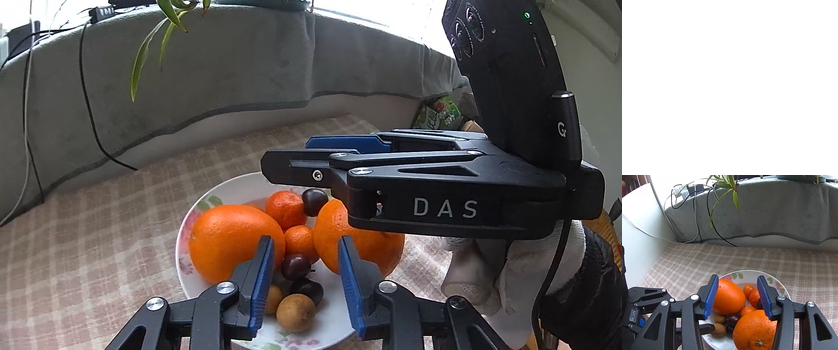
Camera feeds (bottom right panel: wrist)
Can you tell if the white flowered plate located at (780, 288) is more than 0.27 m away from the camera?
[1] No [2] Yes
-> 1
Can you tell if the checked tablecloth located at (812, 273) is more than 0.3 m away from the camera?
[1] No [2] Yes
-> 1
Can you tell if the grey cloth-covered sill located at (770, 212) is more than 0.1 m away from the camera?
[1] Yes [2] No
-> 1
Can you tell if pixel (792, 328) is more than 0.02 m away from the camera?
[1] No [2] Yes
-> 2
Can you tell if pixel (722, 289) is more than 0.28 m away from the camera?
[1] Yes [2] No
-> 2
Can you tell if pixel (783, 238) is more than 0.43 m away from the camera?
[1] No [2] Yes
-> 1
